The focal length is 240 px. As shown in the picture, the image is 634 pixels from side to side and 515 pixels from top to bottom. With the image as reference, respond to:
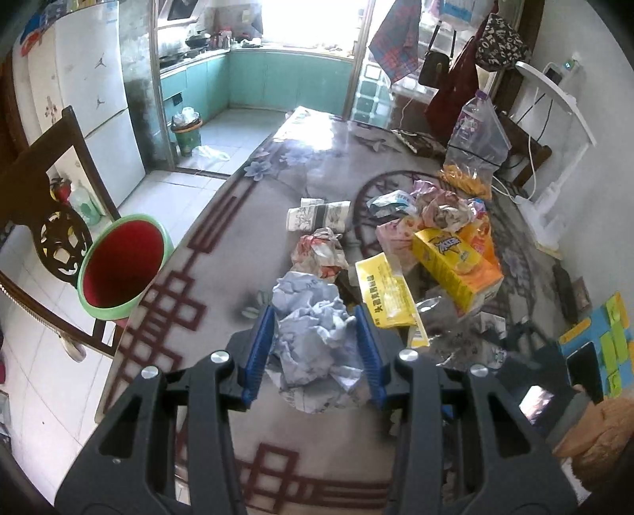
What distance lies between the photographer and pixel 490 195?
20.16 inches

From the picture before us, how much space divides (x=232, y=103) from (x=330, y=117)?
244.3 cm

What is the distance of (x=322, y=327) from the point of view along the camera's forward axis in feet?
0.32

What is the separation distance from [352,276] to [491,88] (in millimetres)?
1224

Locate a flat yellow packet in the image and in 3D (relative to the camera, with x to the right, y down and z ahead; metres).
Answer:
[386,293], at (0.072, 0.046, 0.236)

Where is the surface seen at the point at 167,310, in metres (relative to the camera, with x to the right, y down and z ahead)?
(-0.186, 0.078, 0.260)

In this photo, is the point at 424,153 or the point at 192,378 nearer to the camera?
the point at 192,378

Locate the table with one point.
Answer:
[222, 246]

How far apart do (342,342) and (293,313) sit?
27 mm

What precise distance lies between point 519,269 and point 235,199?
592 mm

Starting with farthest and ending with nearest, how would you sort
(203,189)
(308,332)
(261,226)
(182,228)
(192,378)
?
1. (203,189)
2. (182,228)
3. (261,226)
4. (308,332)
5. (192,378)

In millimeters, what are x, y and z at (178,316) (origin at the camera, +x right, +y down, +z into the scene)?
(-168, 84, 258)

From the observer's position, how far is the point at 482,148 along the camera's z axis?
49.2 centimetres

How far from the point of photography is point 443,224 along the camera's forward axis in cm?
29.0

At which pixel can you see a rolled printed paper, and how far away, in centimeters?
[319,216], 33.3 centimeters

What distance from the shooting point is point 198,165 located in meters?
1.65

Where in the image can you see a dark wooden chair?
(52,206)

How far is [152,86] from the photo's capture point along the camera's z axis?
3.506ft

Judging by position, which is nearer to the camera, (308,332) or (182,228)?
(308,332)

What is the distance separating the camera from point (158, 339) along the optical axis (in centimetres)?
23.4

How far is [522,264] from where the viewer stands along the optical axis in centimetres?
40.2

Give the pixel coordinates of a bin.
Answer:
(123,266)

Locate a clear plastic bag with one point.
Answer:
(478, 137)
